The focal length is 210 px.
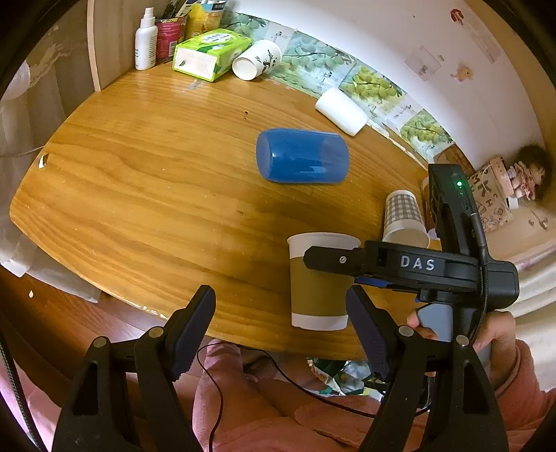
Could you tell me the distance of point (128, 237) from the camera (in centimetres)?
17.5

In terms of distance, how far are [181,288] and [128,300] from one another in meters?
0.057

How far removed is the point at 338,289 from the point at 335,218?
12.7 cm

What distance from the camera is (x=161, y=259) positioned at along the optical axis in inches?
7.15

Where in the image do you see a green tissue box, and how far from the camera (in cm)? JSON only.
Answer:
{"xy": [212, 54], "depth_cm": 23.5}

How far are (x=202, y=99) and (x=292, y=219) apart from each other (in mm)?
233

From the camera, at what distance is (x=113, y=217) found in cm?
17.4

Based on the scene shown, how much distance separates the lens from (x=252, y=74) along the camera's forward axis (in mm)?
304

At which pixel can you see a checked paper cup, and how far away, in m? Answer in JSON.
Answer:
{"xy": [405, 217], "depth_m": 0.248}

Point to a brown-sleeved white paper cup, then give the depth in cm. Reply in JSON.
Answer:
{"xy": [320, 282], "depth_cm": 16.6}

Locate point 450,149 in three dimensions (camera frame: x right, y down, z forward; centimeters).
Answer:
(51.7, -24.9, 45.1)

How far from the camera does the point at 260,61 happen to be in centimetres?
28.7

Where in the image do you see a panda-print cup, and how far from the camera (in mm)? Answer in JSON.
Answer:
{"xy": [257, 58], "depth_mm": 282}

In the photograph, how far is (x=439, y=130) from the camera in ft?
1.363

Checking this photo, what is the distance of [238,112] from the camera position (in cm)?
28.2

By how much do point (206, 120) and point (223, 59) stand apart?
12.8 centimetres

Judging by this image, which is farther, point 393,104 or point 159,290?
point 393,104

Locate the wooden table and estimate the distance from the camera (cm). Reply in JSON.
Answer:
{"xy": [146, 194], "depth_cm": 19.5}

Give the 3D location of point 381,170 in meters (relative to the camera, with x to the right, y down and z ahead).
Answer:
(0.194, -0.116, 0.357)

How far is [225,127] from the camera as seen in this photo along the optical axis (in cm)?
26.2

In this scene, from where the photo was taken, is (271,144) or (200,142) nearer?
(271,144)

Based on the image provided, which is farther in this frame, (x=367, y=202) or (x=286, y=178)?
(x=367, y=202)

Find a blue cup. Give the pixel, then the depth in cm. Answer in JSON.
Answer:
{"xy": [302, 160], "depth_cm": 22.0}
